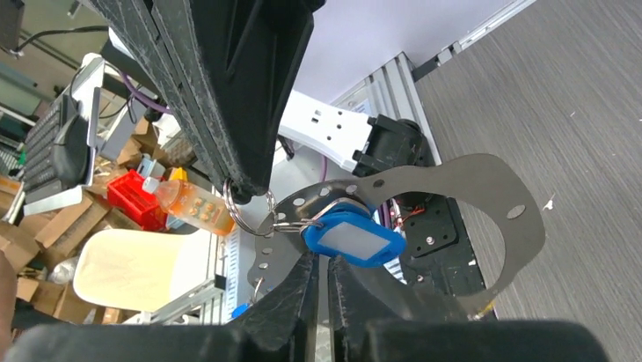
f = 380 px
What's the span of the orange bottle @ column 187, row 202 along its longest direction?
About 19.8 cm.
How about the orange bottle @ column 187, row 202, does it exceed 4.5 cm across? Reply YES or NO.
YES.
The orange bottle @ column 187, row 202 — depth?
About 76.6 cm.
